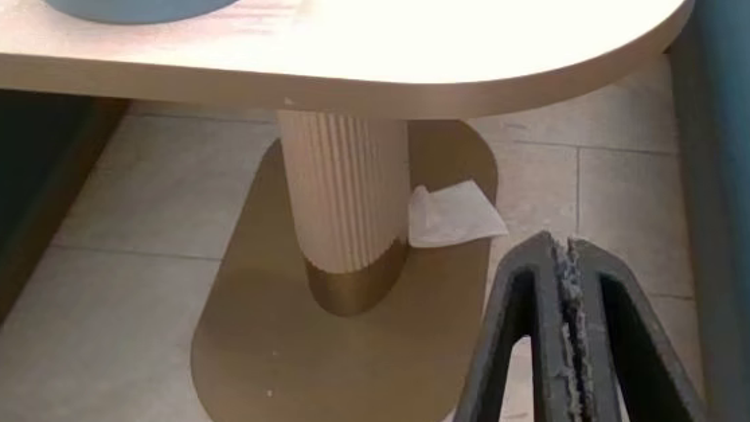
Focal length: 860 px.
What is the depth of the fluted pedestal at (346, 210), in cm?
118.4
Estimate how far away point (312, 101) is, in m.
0.376
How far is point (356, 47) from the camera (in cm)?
38.1
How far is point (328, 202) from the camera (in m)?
1.096
